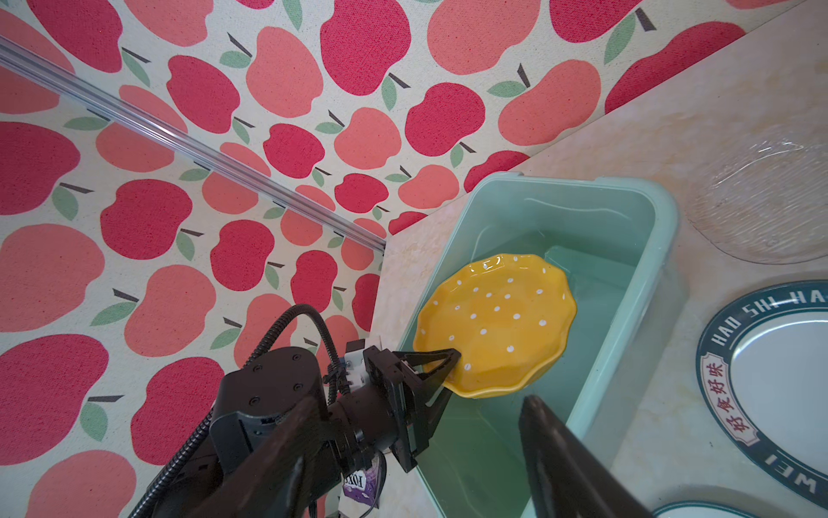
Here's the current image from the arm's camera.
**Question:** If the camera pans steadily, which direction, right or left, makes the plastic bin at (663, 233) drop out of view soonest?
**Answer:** left

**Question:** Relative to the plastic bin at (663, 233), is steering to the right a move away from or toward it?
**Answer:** toward

